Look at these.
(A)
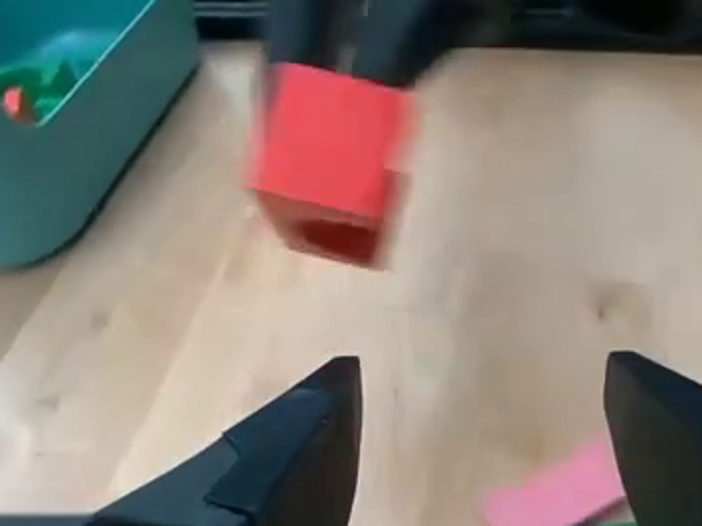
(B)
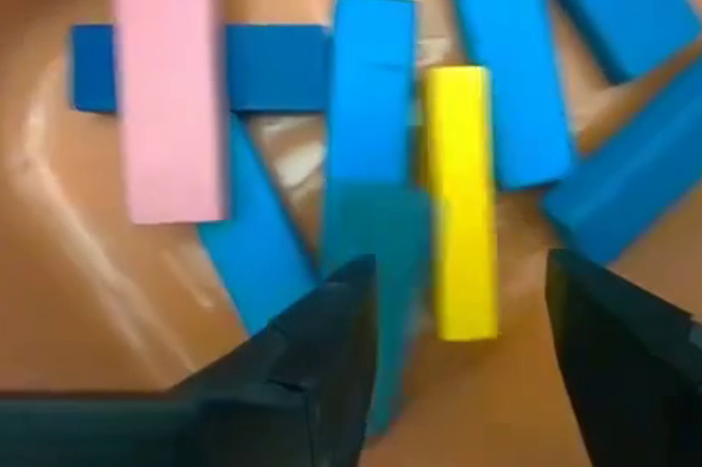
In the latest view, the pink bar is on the left.
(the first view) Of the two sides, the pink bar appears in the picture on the right.
